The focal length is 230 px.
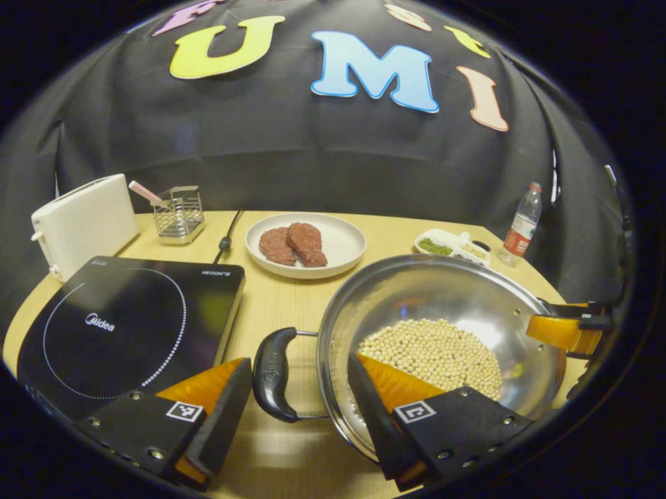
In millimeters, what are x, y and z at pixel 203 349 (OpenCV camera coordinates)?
(-103, 94, 141)

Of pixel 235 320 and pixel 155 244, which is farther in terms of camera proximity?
pixel 155 244

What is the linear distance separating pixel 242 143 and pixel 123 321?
50.6 cm

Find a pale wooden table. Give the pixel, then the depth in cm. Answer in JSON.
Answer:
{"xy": [274, 304], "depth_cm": 27.1}

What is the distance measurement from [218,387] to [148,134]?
68.9cm

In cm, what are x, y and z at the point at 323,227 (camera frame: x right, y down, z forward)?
(-1.9, -5.1, 45.6)

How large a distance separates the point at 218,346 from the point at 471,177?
77.8cm

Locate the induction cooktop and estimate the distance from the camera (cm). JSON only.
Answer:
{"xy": [132, 329], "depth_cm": 13.0}

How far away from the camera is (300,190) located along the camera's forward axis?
55.2 cm

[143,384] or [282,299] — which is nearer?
[143,384]

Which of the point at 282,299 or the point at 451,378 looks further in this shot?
the point at 282,299

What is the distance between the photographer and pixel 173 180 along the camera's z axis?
0.463 m

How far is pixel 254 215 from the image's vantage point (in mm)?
532

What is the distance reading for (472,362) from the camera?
197 mm

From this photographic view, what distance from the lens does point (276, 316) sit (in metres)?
0.254

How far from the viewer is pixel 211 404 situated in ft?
0.229

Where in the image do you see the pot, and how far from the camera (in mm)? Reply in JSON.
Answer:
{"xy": [433, 339], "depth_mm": 234}

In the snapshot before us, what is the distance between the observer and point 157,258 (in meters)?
0.319

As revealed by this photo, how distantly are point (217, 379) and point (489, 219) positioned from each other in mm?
879

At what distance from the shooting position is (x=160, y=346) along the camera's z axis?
0.128 m
